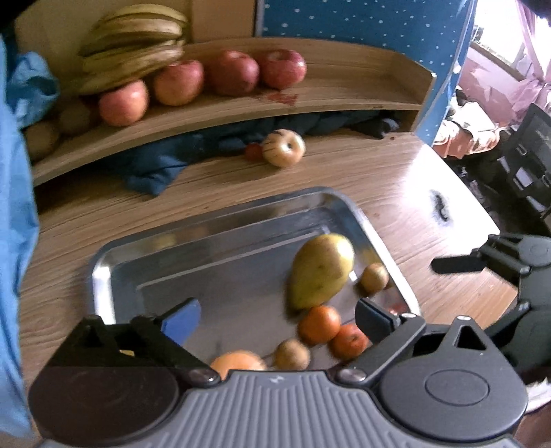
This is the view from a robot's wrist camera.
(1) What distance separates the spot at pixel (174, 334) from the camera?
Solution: 10.9 centimeters
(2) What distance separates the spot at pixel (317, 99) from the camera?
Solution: 31.8 centimeters
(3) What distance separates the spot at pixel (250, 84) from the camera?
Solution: 28.3 centimeters
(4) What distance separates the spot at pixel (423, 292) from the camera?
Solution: 24.9 centimeters
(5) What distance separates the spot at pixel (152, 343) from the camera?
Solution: 7.3 centimeters
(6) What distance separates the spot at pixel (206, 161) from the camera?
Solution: 32.2 centimeters
